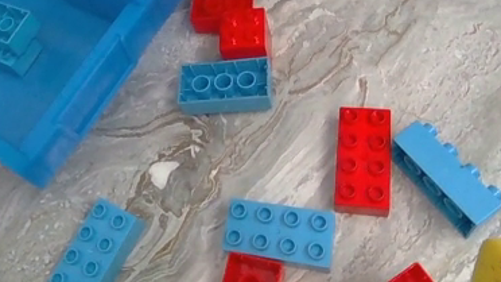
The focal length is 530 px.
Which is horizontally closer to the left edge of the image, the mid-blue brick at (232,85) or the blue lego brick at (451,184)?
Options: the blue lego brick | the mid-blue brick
the mid-blue brick
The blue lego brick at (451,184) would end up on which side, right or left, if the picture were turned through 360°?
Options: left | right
right
